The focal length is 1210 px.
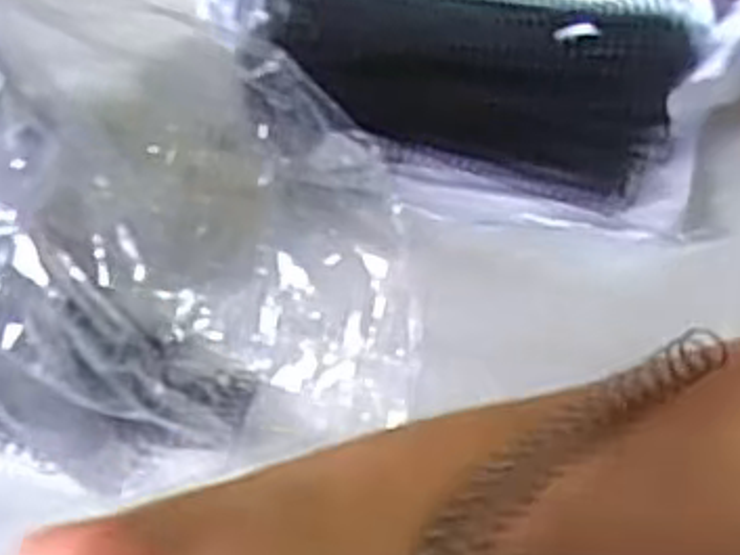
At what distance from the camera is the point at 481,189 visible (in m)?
0.616

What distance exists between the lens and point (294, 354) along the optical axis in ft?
1.649

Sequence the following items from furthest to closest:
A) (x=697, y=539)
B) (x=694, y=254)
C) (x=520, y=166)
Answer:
(x=520, y=166)
(x=694, y=254)
(x=697, y=539)

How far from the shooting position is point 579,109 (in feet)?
1.997

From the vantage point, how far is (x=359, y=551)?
25.1 centimetres

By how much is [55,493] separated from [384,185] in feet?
0.755

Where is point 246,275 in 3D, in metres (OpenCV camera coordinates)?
(-0.051, -0.001, 0.515)

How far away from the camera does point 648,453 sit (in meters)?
0.303

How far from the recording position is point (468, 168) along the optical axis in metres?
0.625

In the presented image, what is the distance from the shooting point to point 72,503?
0.488 meters

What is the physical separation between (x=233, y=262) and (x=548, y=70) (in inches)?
8.38

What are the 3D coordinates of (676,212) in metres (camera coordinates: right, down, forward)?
(0.149, -0.031, 0.576)

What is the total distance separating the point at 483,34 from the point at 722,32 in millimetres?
131

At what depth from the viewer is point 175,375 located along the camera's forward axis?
1.735ft

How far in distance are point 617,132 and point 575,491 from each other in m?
0.351

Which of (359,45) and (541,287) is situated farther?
(359,45)

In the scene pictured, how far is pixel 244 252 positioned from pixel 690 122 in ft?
0.789

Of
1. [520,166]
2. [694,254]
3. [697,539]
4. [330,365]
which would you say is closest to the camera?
[697,539]

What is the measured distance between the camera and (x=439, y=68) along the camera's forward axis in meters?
0.631

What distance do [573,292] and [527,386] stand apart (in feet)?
0.170

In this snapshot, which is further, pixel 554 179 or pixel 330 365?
pixel 554 179

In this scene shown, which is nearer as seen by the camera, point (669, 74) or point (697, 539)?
point (697, 539)

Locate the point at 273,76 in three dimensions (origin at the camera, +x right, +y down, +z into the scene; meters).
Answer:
(-0.034, -0.073, 0.443)
